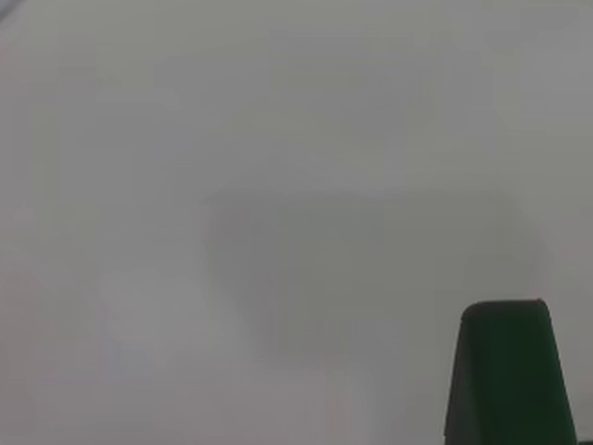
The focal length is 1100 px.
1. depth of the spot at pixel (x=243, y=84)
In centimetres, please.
Approximately 40cm
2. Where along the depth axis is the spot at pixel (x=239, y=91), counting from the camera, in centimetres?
Approximately 40cm
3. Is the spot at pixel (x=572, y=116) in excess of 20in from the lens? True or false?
False
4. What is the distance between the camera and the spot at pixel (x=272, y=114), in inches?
Approximately 15in
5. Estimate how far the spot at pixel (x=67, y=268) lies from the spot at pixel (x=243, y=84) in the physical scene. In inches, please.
Approximately 4in
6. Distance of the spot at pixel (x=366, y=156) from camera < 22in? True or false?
True
